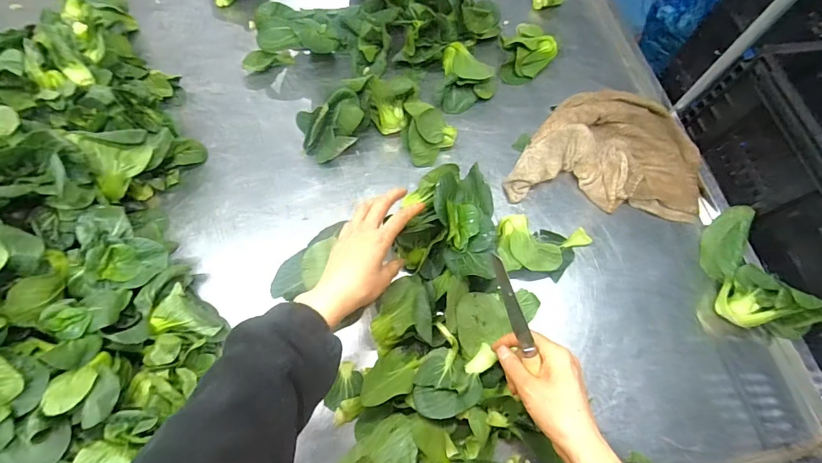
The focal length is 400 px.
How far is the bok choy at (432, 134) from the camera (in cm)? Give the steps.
Edges: (421, 100), (421, 167)
Real size ≈ 10.9 cm
Apparent size = 167 - 100 = 67 px
Distance = focal length · real size / apparent size = 400 · 10.9 / 67 = 65.1 cm
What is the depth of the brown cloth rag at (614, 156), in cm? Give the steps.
Edges: (508, 174), (700, 196)
Real size ≈ 32.2 cm
Apparent size = √((700 - 508)² + (196 - 174)²) = 193 px
Distance = focal length · real size / apparent size = 400 · 32.2 / 193 = 66.7 cm
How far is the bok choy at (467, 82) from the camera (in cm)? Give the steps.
Edges: (458, 41), (458, 113)
Real size ≈ 12.8 cm
Apparent size = 113 - 41 = 72 px
Distance = focal length · real size / apparent size = 400 · 12.8 / 72 = 71.1 cm
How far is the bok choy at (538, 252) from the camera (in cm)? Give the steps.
Edges: (498, 223), (590, 244)
Real size ≈ 14.1 cm
Apparent size = √((590 - 498)² + (244 - 223)²) = 94 px
Distance = focal length · real size / apparent size = 400 · 14.1 / 94 = 60.0 cm
